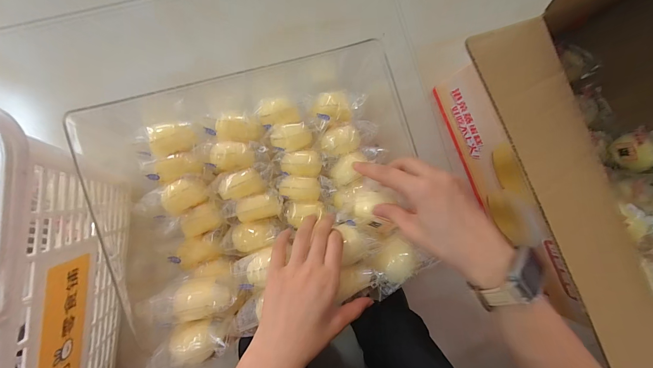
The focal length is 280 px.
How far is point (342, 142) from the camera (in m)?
0.377
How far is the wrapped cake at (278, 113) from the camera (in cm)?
38.6
